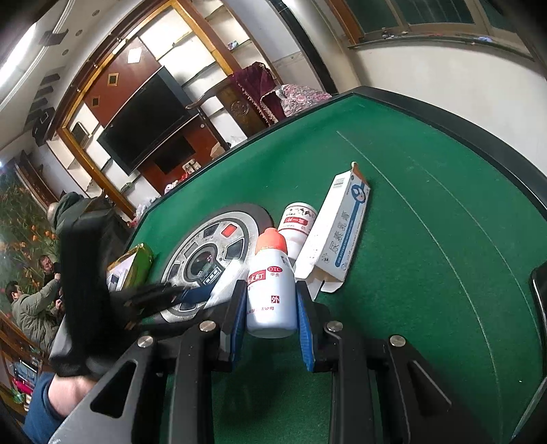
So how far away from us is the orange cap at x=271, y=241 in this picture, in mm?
133 mm
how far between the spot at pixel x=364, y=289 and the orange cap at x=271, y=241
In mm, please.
81 mm
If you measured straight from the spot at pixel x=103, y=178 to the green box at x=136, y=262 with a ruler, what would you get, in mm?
2795 mm
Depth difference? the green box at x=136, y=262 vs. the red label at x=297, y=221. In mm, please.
152 mm
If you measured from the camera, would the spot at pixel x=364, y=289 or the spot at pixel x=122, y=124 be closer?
the spot at pixel x=364, y=289
